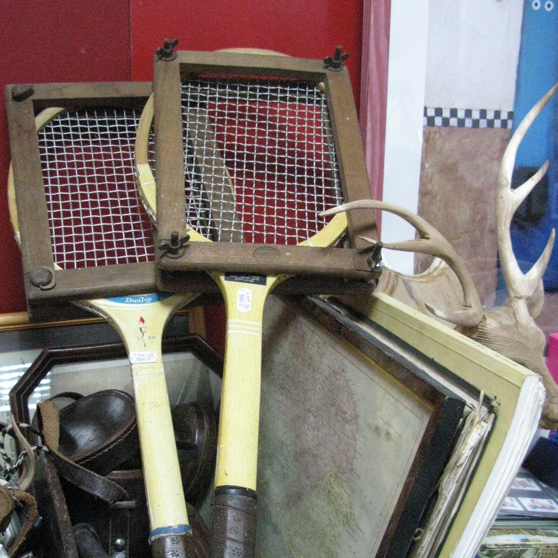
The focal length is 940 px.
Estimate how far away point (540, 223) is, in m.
1.257
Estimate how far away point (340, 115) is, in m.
0.981
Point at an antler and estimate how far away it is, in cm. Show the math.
Position in the image: (431, 249)
Edge pixels: (371, 199), (482, 316)
Size in pixels = √((482 - 371)² + (316 - 199)²) = 161 px
True size ≈ 15.3 cm
Distance = focal length × true size / size in pixels = 940 × 15.3 / 161 = 89.3 cm
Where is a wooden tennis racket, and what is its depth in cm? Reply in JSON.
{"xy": [254, 208], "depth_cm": 106.7}
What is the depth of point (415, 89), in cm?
117.0
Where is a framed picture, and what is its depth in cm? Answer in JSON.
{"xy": [348, 479], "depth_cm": 86.1}
